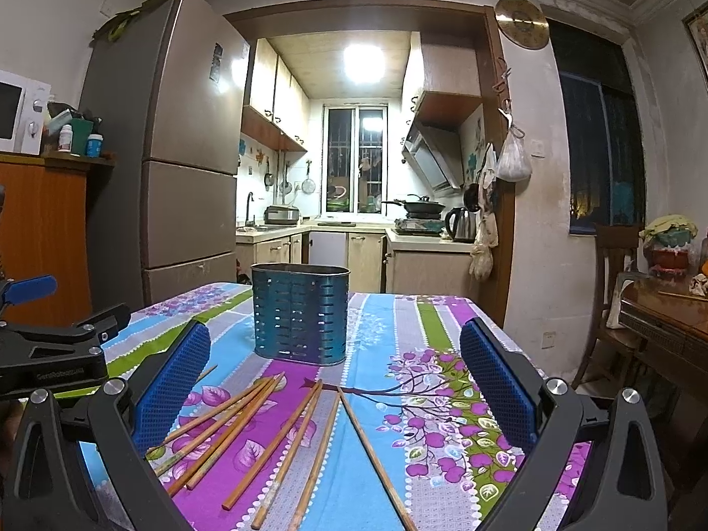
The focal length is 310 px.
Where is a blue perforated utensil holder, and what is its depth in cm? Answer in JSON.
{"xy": [299, 301], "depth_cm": 43.0}
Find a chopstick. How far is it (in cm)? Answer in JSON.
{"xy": [360, 433], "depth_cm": 26.3}
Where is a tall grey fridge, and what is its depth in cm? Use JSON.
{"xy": [164, 88], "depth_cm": 84.2}
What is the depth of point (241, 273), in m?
1.814
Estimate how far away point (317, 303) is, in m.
0.426
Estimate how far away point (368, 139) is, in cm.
364.3
